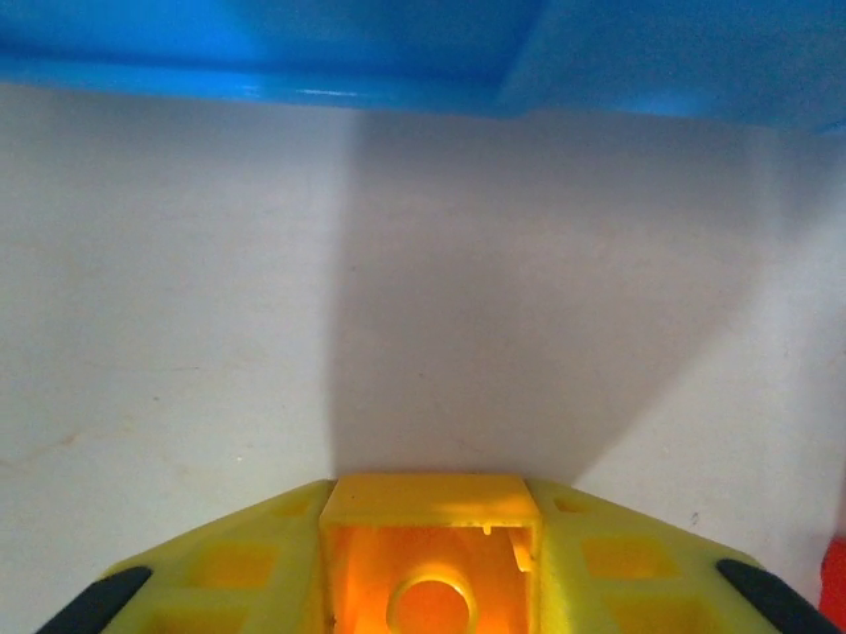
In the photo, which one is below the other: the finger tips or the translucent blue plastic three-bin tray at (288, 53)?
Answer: The finger tips
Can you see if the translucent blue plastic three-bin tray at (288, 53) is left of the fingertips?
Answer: Yes
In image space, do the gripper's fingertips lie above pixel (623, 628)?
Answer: Yes
